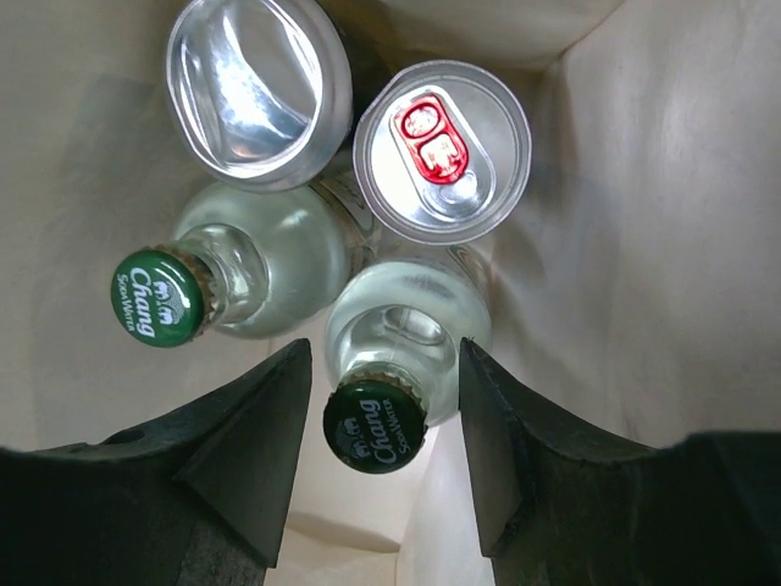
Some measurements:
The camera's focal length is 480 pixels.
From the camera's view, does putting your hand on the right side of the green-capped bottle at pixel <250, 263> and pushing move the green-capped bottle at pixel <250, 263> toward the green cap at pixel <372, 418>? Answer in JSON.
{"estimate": "no"}
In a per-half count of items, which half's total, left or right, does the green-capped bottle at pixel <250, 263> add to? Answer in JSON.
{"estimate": "left"}
